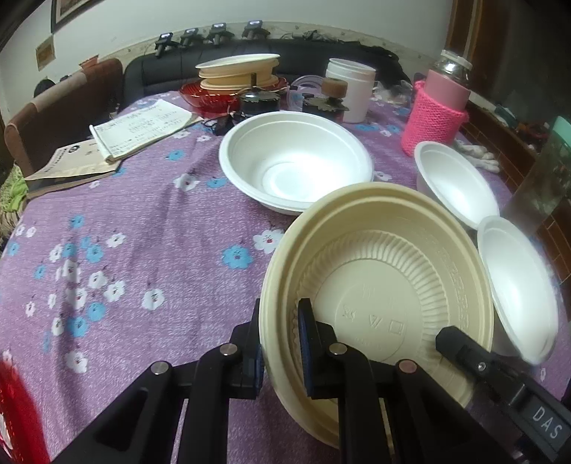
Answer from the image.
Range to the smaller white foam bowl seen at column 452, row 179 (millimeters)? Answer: 245
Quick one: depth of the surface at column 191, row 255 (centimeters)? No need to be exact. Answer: 17
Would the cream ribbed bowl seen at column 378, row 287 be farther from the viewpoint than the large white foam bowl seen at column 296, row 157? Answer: no
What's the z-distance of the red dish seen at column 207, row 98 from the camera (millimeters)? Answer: 309
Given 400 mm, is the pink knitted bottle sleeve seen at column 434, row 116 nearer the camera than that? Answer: yes
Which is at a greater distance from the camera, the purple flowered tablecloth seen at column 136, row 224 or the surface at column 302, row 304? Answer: purple flowered tablecloth seen at column 136, row 224
